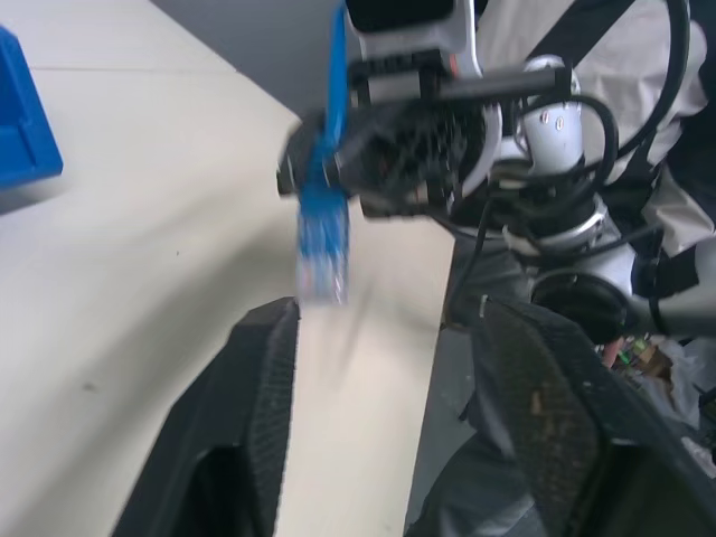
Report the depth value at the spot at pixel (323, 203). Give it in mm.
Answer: About 159 mm from the camera.
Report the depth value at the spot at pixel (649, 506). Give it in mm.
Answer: Maybe 65 mm.
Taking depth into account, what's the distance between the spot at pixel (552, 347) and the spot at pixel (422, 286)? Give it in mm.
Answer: roughly 417 mm
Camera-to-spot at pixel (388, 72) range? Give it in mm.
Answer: Roughly 166 mm from the viewpoint.
